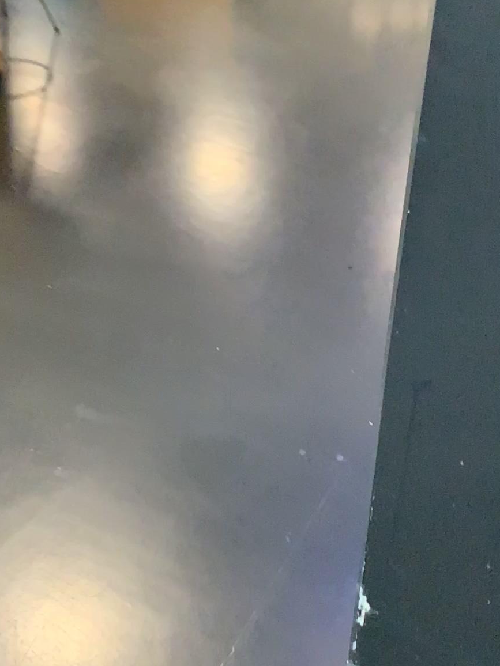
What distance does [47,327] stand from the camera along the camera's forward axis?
2035 mm

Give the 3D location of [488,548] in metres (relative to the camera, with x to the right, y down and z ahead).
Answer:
(0.27, 0.25, 1.05)

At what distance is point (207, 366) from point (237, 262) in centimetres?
38

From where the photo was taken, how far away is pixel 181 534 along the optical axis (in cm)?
160

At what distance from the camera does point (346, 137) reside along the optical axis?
8.95 feet

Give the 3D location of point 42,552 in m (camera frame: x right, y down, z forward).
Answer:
(-0.35, 0.37, 1.57)

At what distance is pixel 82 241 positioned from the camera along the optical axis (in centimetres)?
230

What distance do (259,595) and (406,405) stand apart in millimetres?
643

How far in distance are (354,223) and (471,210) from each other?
1.56 m

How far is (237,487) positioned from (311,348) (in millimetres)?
425

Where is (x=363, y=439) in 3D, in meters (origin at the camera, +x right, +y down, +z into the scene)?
(0.22, 0.21, 1.77)

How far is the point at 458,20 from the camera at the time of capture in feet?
2.36

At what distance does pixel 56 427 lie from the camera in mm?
1799

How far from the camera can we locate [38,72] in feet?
10.1

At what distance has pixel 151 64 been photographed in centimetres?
314

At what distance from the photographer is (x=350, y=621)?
144cm
